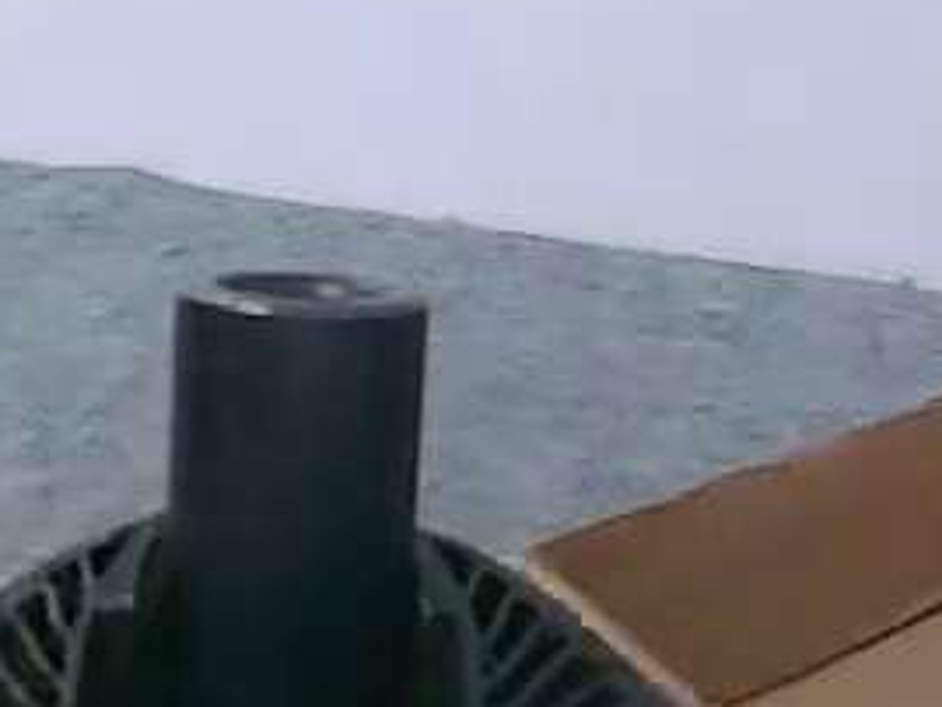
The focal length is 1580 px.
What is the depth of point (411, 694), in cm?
12.1
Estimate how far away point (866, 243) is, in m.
0.53
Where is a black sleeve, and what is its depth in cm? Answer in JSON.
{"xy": [295, 495], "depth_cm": 11.6}
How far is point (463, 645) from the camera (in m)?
0.11
